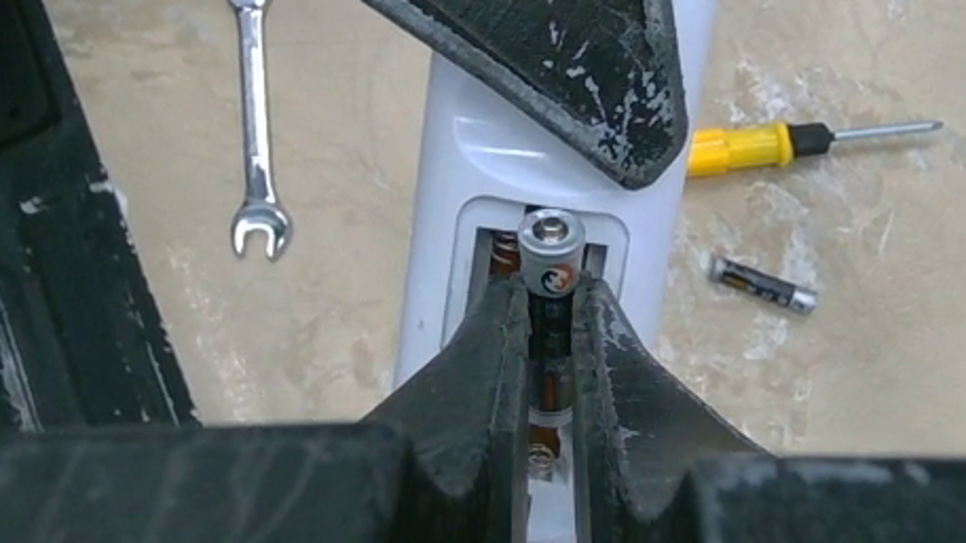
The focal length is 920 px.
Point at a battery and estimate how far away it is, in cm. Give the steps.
Position in the image: (732, 273)
Edges: (711, 266), (814, 304)
Size in pixels = √((814 - 711)² + (304 - 266)²) = 110 px
Actual size ≈ 4.3 cm
Distance = focal length × actual size / size in pixels = 920 × 4.3 / 110 = 36.0 cm
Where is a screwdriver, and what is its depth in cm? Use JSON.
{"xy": [726, 146], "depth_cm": 37.4}
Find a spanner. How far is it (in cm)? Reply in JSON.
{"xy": [261, 214], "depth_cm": 38.5}
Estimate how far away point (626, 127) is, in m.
0.134
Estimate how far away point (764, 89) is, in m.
0.399
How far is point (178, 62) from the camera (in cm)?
41.2
